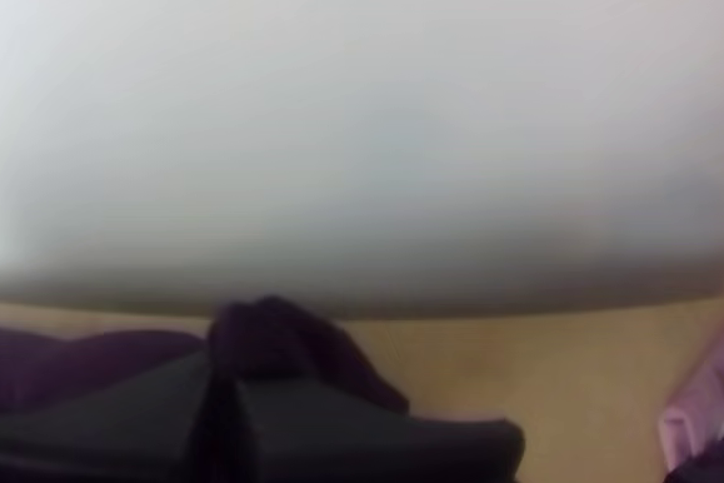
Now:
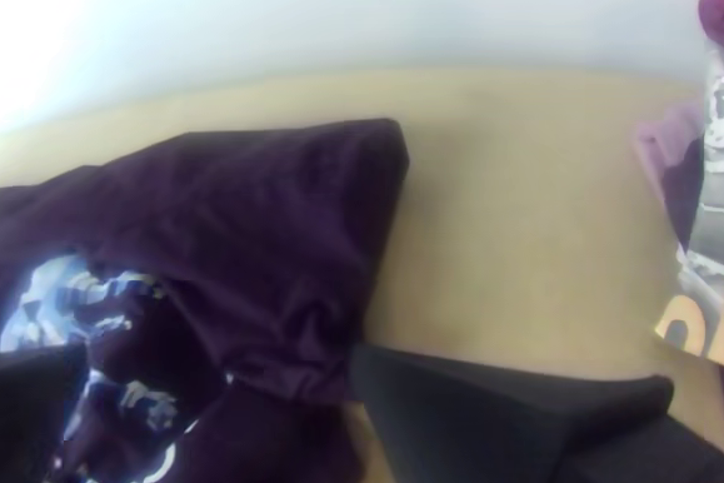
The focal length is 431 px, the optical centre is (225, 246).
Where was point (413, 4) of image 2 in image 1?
[410, 210]
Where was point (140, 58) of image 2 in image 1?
[77, 233]
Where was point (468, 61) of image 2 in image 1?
[463, 273]
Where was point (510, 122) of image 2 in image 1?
[520, 411]
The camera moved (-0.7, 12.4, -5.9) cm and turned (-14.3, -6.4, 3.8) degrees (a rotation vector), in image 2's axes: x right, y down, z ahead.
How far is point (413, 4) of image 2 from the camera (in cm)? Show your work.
In image 1: (410, 210)
Lens distortion: too large to triangulate
Depth: about 35.3 cm
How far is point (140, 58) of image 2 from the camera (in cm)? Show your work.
In image 1: (77, 233)
Lens distortion: too large to triangulate
Depth: about 51.1 cm
